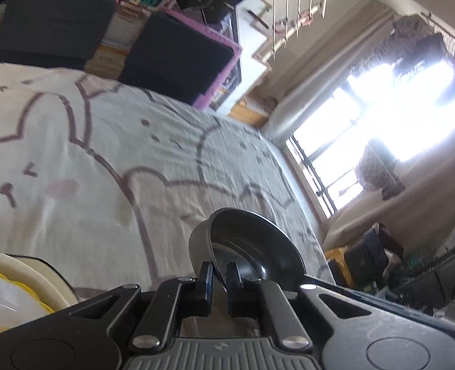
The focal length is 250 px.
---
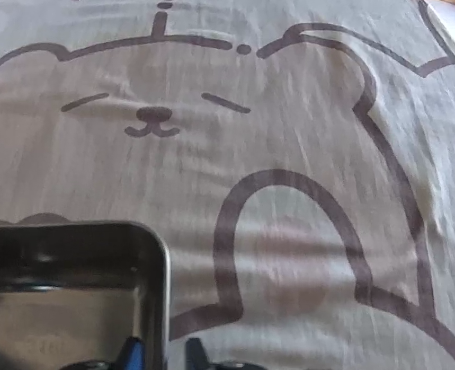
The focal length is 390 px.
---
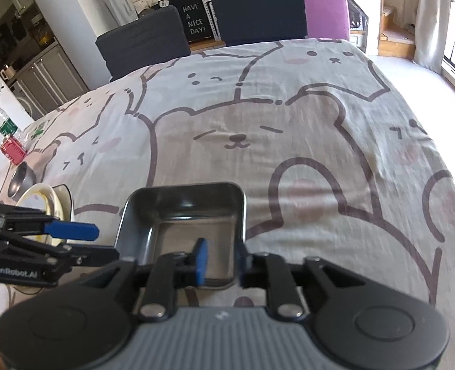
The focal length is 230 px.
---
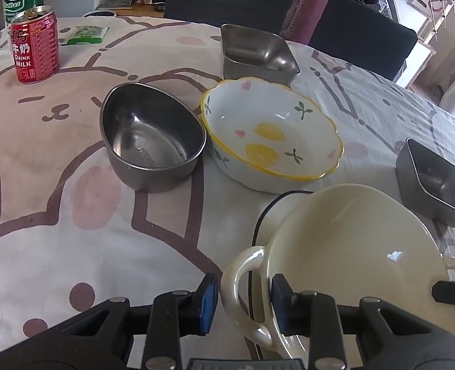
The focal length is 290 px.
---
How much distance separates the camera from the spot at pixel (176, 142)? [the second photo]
~0.26 m
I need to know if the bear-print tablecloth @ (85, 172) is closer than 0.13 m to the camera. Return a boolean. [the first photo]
false
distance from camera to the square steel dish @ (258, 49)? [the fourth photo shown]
~0.44 m
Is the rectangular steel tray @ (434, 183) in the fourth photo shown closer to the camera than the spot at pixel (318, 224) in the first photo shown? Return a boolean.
true
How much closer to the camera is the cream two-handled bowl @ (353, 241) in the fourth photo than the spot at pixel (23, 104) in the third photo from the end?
0.07 m
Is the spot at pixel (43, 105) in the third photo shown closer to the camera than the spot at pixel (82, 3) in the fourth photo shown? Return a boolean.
false
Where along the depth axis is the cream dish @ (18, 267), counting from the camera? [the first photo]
~0.15 m
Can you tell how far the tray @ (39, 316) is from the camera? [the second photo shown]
~0.19 m
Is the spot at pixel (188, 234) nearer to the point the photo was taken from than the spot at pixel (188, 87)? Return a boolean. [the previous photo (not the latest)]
true
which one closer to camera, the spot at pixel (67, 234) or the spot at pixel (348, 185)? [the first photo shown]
the spot at pixel (67, 234)
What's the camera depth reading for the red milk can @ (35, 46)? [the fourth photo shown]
~0.27 m
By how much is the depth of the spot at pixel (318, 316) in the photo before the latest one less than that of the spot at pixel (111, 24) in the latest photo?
0.38 m
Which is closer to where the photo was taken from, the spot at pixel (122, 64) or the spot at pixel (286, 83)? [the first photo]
the spot at pixel (122, 64)
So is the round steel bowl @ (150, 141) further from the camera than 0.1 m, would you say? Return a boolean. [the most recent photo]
true
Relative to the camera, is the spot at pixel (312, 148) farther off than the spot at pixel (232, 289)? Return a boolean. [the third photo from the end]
true
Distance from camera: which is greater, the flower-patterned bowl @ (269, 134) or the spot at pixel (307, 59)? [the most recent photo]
the spot at pixel (307, 59)
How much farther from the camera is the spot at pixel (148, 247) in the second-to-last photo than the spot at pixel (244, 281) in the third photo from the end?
0.05 m
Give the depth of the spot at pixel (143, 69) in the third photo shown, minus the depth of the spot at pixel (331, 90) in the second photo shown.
0.27 m
